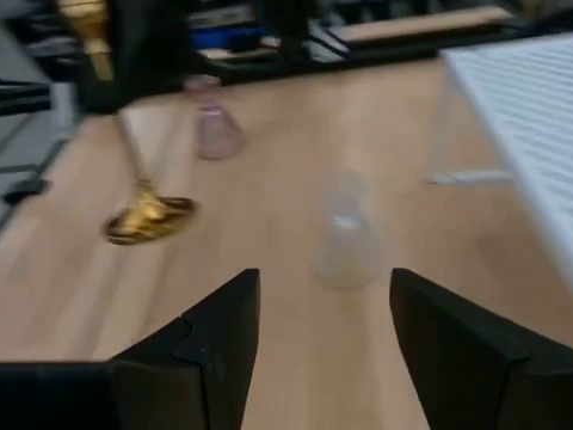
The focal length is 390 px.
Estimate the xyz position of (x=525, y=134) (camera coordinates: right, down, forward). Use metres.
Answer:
(0.146, -0.049, 0.234)

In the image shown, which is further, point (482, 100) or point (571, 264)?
point (482, 100)

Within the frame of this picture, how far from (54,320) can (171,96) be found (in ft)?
1.396

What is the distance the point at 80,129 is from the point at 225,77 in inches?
9.84

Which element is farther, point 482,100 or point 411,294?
point 482,100

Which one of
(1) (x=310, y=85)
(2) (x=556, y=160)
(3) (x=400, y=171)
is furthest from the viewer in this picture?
(1) (x=310, y=85)

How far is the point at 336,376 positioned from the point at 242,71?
0.514 metres

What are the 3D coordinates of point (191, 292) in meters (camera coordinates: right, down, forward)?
(-0.088, 0.071, 0.357)

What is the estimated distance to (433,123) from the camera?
0.489 meters

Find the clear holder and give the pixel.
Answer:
[344, 244]

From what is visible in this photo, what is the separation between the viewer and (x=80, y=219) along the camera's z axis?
458 millimetres

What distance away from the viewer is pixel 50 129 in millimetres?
636

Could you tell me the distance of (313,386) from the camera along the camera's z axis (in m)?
0.282

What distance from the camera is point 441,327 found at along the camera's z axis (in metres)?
0.077

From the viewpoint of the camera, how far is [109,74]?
23.5cm

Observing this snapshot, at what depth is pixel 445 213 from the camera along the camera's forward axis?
380 mm

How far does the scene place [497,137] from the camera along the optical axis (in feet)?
0.780

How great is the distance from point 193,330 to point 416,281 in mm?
55
